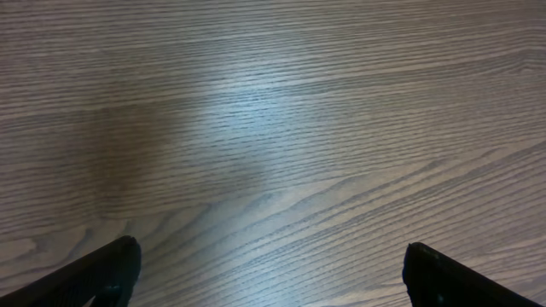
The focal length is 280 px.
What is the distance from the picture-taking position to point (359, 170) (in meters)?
0.267

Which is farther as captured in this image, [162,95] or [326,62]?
[326,62]

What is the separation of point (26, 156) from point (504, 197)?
0.464 metres

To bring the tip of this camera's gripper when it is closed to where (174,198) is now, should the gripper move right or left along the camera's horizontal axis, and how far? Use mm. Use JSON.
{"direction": "left", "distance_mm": 82}

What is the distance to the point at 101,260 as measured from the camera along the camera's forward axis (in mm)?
75

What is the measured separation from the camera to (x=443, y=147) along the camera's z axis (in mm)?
287

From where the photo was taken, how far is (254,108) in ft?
0.777

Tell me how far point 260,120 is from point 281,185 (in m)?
0.061

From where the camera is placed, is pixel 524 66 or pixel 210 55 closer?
pixel 210 55

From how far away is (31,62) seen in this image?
7.72 inches

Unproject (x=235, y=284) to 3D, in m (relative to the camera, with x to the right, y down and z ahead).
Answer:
(-0.035, 0.118, 0.251)

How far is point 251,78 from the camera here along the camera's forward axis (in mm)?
233

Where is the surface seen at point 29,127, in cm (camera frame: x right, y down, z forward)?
(-17.9, -2.0, 20.0)

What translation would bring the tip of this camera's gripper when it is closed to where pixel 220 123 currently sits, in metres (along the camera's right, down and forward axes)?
(-0.044, -0.060, 0.137)

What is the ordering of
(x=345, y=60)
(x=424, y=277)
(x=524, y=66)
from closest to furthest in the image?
(x=424, y=277)
(x=345, y=60)
(x=524, y=66)

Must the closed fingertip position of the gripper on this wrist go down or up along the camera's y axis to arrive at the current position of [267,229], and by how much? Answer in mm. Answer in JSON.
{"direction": "down", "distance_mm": 35}

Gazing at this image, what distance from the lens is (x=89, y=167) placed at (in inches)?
8.37

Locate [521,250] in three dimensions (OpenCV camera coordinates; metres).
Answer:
(0.299, 0.116, 0.331)

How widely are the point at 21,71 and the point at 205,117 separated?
0.131 meters

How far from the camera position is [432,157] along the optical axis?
0.285 meters

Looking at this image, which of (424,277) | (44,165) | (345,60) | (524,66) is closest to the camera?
(424,277)

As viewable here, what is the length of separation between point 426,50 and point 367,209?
0.544ft

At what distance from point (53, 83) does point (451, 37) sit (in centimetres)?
35.3

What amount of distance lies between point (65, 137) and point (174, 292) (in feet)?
0.505

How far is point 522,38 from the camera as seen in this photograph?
0.294 m

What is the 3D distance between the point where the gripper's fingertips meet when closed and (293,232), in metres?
0.169

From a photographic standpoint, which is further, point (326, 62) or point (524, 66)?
point (524, 66)
